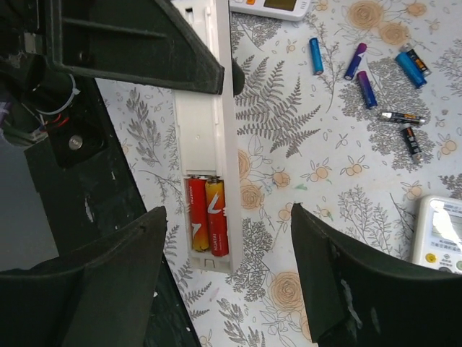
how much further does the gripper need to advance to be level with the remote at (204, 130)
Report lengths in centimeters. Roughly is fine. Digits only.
3
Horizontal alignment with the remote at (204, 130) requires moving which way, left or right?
left
